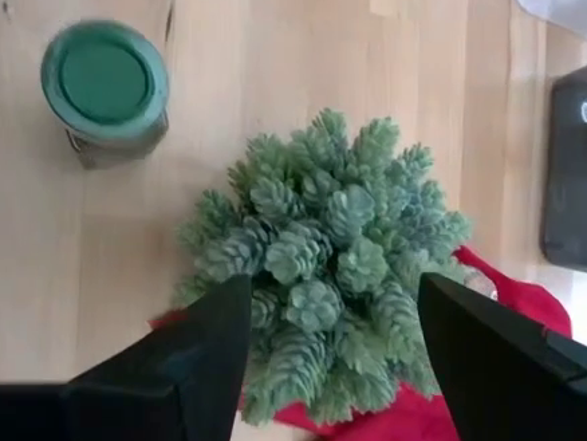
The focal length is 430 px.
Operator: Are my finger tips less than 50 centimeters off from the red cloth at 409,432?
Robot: yes
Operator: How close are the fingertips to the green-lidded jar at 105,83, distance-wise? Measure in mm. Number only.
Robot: 117
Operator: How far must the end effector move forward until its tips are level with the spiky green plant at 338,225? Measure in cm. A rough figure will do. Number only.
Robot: 6
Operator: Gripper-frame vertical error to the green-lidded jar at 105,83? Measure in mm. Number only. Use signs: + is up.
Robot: 47
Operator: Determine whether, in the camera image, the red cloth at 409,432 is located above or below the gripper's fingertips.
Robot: below
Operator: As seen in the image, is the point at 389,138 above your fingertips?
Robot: yes
